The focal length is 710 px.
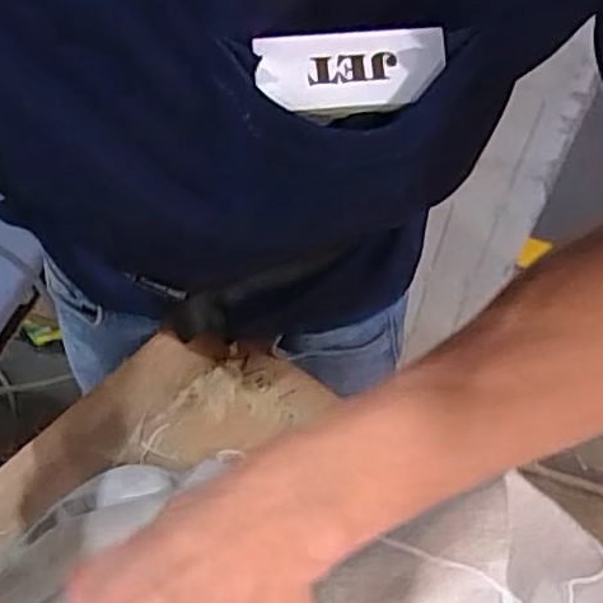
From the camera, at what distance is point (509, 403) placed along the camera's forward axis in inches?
10.66

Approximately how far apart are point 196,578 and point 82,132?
0.195 m

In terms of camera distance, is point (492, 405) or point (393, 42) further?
point (492, 405)

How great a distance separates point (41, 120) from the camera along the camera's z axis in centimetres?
31.4

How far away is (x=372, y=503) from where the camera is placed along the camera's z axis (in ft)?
0.880

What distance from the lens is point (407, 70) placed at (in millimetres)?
229

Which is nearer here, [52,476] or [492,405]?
[492,405]

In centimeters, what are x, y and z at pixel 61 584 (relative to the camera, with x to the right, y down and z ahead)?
(-13.7, 16.3, 38.0)

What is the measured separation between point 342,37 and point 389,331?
0.398 metres

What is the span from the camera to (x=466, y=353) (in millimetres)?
288

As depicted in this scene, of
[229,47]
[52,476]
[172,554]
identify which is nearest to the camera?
[229,47]

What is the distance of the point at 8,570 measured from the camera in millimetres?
388

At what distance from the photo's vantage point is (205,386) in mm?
562

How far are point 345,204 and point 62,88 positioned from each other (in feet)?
0.397

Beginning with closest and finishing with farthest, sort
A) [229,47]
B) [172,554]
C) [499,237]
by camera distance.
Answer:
[229,47]
[172,554]
[499,237]

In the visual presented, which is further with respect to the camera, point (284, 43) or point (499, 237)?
point (499, 237)

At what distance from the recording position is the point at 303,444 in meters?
0.276

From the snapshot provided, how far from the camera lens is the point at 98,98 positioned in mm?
276

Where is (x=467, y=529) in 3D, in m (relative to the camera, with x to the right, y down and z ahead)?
(0.081, 0.113, 0.354)

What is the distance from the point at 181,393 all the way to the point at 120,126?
305 millimetres

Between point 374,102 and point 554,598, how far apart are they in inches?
11.78

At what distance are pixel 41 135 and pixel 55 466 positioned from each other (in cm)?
28.5

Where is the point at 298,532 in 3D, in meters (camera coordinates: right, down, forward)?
(-0.001, 0.088, 0.265)
